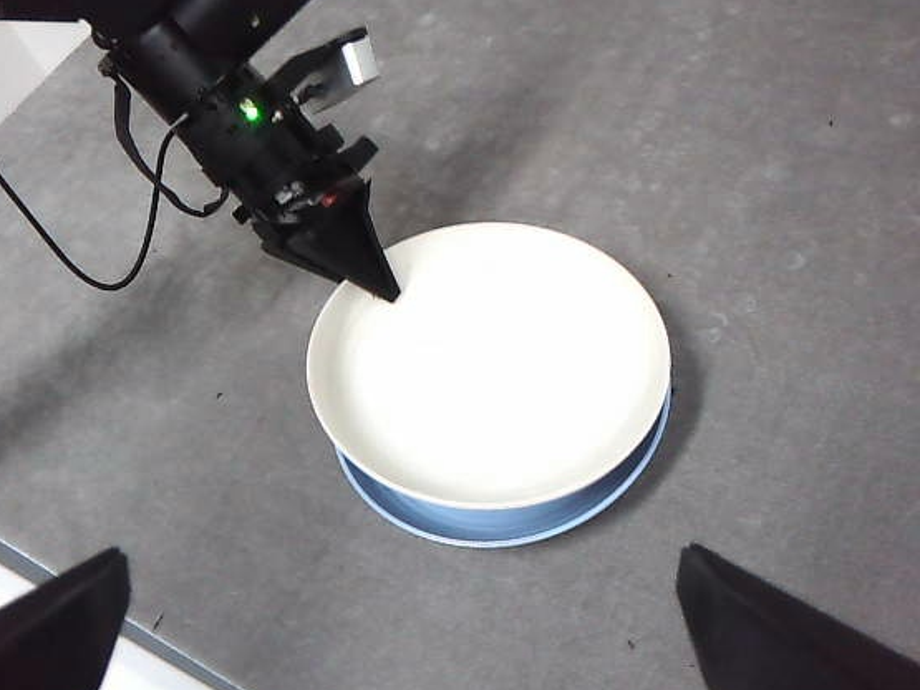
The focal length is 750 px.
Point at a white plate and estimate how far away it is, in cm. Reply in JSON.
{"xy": [494, 388], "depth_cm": 44.2}
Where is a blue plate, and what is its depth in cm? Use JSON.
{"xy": [443, 524], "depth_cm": 40.9}
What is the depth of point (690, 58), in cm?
58.3
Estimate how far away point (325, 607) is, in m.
0.42
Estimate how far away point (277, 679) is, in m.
0.41
